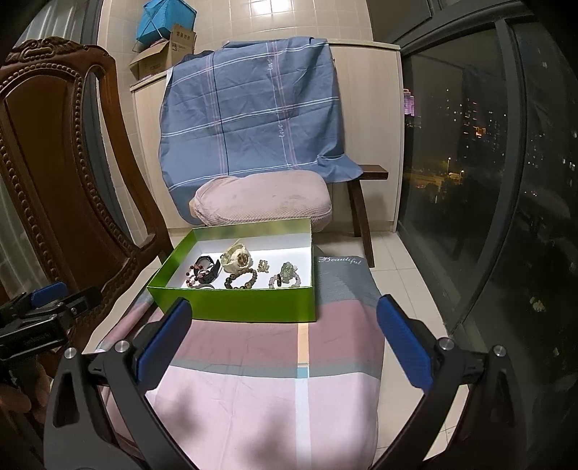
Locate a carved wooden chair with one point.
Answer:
[54, 163]

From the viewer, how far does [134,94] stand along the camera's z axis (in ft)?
3.111

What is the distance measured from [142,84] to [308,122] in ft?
3.458

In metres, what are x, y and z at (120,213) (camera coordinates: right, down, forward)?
(-1.043, -0.133, 1.115)

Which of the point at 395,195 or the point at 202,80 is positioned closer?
the point at 202,80

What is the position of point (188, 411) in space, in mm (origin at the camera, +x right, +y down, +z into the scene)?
(-122, 222, 192)

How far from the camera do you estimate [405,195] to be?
112.9cm

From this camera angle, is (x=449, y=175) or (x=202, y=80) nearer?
(x=449, y=175)

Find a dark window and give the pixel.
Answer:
(470, 163)

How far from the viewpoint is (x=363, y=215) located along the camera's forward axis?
3.143 ft

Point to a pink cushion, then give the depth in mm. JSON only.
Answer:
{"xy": [264, 199], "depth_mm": 555}

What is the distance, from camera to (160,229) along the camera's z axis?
43.7cm

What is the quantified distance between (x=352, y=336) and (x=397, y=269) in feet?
2.791

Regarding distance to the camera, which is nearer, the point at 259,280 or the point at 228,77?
the point at 259,280

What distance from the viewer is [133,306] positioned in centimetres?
33.2

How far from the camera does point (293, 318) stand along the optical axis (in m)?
0.308

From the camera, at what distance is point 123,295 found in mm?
360

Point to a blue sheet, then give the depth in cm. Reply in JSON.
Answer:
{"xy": [253, 109], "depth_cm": 95.1}

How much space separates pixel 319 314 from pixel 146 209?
39.8cm

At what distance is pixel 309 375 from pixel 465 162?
80.9 cm

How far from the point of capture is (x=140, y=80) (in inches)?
35.62
